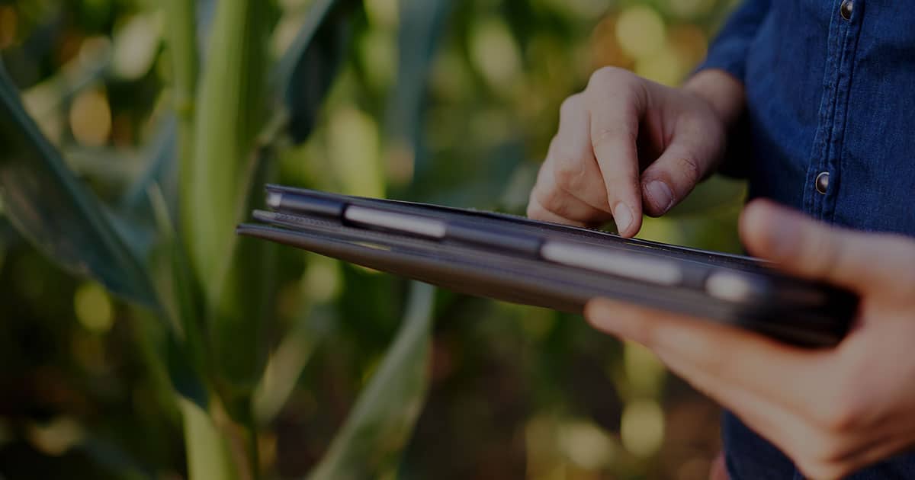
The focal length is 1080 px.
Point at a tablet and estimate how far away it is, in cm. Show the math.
Pixel: (553, 262)
Edges: (256, 212), (851, 312)
Span in pixels = sqrt((851 - 256)^2 + (312 - 212)^2) = 603 px
Physical span: about 23.5 cm
Distance from the camera = focal length * physical span / span in pixels = 1080 * 23.5 / 603 = 42.1 cm
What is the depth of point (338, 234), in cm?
46.6
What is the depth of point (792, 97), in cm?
59.4
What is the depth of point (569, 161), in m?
0.544
